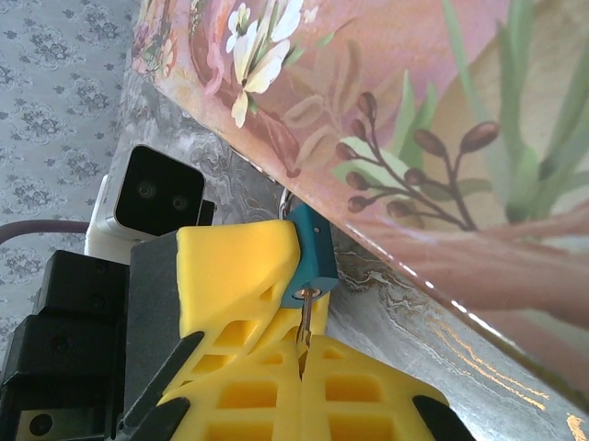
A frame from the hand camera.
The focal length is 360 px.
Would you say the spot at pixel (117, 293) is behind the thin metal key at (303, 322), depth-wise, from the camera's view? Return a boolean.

True

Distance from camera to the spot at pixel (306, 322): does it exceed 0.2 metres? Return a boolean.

False

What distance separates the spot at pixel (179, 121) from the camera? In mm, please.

~358 millimetres

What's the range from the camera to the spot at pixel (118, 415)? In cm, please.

~11.7 centimetres

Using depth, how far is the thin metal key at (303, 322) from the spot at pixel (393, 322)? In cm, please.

~7.0 centimetres

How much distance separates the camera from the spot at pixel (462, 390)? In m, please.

~0.126 metres

